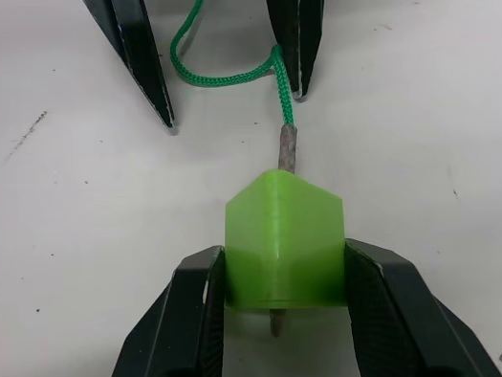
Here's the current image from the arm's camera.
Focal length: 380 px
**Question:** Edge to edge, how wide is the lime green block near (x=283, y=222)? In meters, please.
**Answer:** 0.030 m

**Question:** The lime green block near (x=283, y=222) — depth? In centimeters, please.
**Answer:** 8.2 cm

